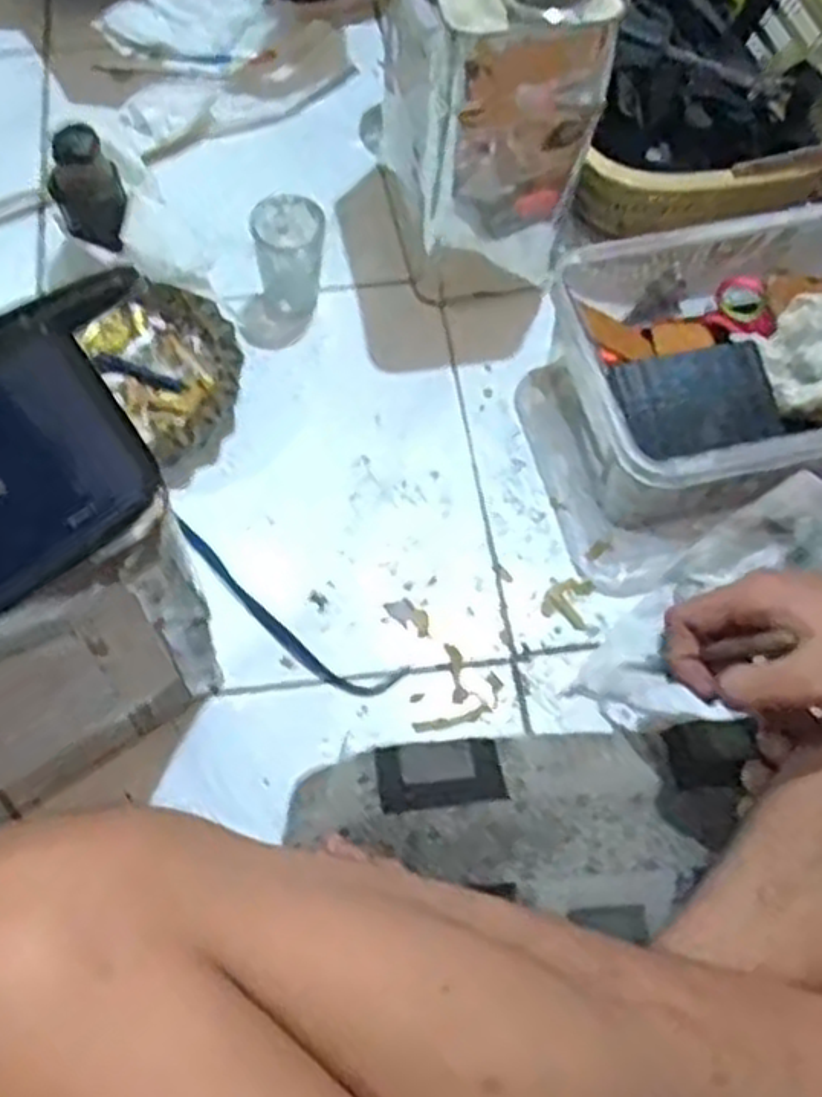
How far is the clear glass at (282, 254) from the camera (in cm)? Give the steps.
Endpoints: (291, 194), (280, 313)
True size ≈ 8.5 cm
Size in the image = sqrt((291 - 280)^2 + (313 - 194)^2) = 120 px
Focal length ≈ 980 px
Distance from the camera = focal length * true size / size in the image = 980 * 8.5 / 120 = 69.4 cm
